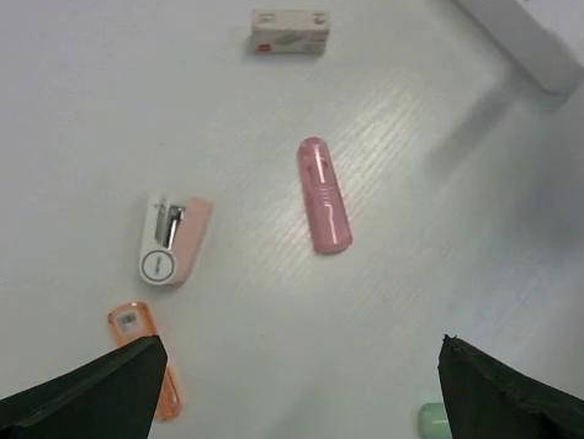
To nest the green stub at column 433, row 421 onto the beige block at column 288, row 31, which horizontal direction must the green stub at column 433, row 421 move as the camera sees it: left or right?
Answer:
left
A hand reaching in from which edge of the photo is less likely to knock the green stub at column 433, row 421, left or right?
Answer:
left
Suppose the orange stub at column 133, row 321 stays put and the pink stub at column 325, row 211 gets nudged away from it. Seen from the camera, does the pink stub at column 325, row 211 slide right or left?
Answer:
right
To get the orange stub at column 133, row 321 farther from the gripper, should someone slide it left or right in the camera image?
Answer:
left
